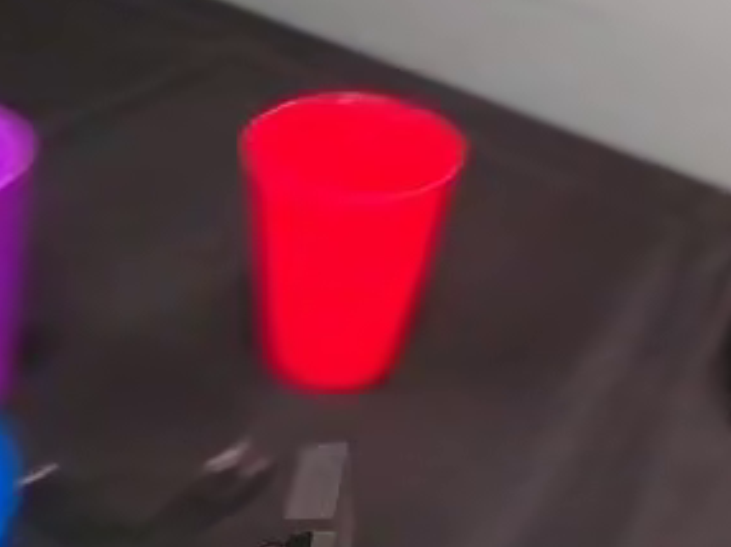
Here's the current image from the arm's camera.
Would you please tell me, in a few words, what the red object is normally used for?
Holding drinks
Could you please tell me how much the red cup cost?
I'm sorry, but I can't tell the cup's price from a photo.
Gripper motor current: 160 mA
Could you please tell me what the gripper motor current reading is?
The gripper motor current is 160 mA.
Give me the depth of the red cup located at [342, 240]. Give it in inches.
11.4 in
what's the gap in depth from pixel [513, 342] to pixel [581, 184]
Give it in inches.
3.8 in
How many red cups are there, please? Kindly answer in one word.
One
